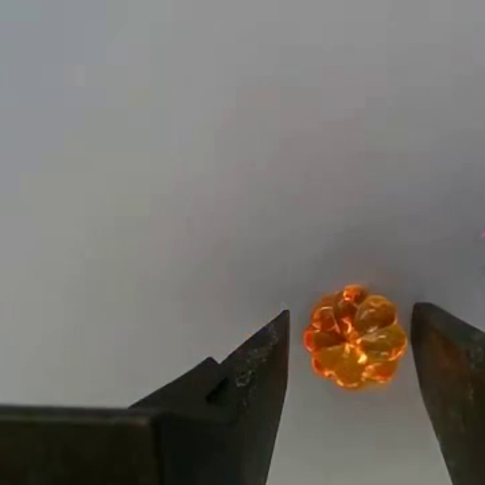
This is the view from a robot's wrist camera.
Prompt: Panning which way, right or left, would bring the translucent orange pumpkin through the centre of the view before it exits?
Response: right

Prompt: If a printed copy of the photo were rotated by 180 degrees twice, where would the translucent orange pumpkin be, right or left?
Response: right

